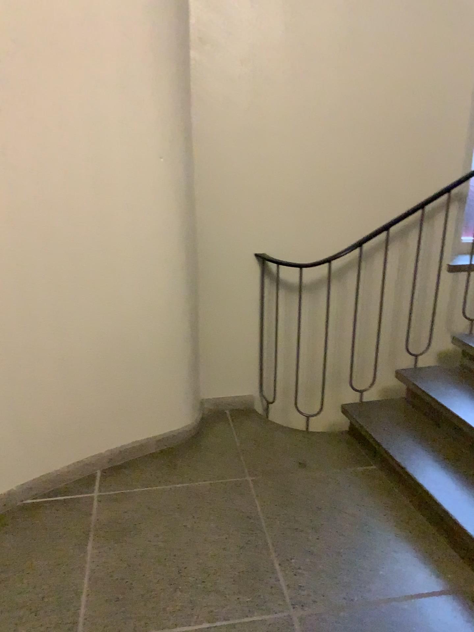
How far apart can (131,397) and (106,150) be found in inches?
44.3

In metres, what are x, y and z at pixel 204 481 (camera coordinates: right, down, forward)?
(-0.14, 0.78, 2.35)

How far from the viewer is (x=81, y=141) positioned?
2047mm

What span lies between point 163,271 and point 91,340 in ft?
1.45

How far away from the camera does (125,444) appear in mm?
2521

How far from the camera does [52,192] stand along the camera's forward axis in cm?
203

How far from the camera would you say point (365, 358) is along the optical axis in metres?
3.10

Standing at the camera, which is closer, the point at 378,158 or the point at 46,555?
the point at 46,555

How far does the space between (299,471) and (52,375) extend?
1.20 m

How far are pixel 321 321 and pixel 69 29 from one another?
73.6 inches

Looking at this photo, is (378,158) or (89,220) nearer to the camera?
(89,220)

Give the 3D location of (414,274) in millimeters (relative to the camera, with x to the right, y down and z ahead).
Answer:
(1027, -201, 3000)

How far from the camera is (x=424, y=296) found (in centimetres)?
304

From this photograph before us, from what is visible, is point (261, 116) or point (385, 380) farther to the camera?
point (385, 380)

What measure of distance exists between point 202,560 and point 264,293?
1.41 m

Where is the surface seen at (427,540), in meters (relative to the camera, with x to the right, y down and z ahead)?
(0.74, 0.90, 2.03)

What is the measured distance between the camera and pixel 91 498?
2.23m

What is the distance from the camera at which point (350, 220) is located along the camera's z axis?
111 inches

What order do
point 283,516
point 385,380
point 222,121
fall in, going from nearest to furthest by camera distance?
point 283,516, point 222,121, point 385,380

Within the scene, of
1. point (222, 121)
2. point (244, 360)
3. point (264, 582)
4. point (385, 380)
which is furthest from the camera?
point (385, 380)

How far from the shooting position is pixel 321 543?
2006 mm

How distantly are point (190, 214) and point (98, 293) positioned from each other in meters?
0.67

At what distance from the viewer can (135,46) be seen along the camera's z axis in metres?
2.07
